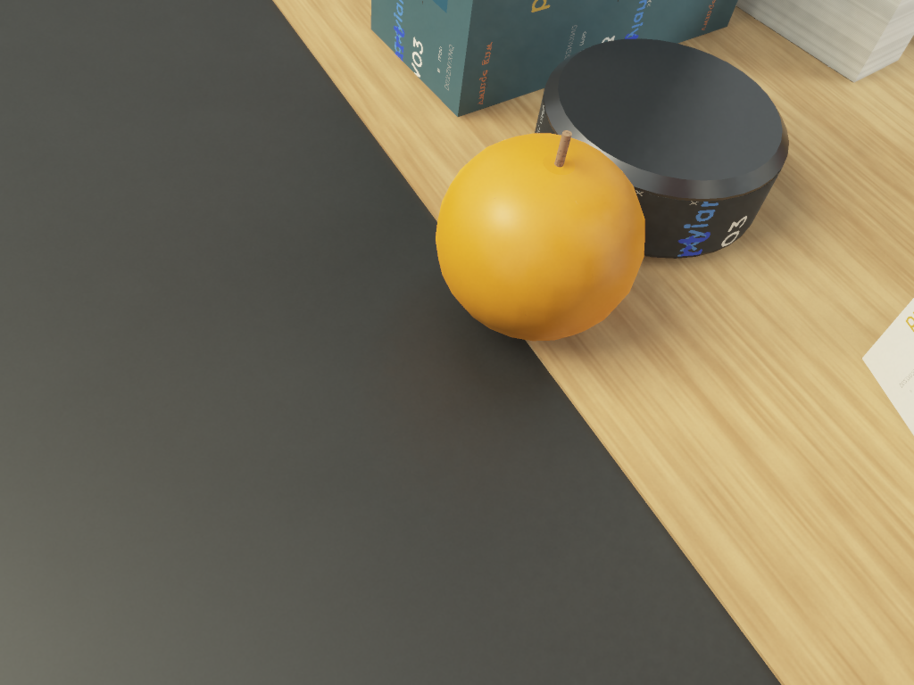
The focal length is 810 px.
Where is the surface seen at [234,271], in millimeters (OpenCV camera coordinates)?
(-70, -22, 256)

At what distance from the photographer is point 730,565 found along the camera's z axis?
21.2cm

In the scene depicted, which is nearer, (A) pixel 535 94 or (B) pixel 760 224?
(B) pixel 760 224

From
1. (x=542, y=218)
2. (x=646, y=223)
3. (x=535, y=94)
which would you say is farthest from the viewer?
(x=535, y=94)

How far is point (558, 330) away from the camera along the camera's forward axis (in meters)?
0.226

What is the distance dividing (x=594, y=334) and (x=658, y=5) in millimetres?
163

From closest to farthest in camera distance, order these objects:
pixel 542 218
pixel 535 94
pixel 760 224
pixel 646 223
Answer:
1. pixel 542 218
2. pixel 646 223
3. pixel 760 224
4. pixel 535 94

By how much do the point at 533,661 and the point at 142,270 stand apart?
0.537 feet

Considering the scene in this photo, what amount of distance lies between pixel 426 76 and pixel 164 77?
0.101m

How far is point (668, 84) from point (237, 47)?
17.1 cm

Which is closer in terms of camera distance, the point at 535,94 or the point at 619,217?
the point at 619,217

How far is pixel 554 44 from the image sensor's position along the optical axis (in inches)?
12.35

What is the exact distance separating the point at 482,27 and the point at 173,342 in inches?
6.00

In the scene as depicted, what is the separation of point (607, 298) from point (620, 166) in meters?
0.054

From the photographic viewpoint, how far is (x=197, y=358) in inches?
9.23

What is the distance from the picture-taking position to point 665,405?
24.0 cm

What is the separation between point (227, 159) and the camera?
0.941 feet

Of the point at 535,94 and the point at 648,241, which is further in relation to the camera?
the point at 535,94

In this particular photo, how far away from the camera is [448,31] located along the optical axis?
0.294 meters

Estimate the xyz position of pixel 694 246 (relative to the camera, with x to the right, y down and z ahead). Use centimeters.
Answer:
(7.9, -3.2, 27.0)

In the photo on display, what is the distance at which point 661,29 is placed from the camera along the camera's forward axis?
34.7cm

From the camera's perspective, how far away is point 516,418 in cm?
23.4

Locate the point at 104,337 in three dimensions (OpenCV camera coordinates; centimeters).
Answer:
(-10.3, -0.1, 23.5)
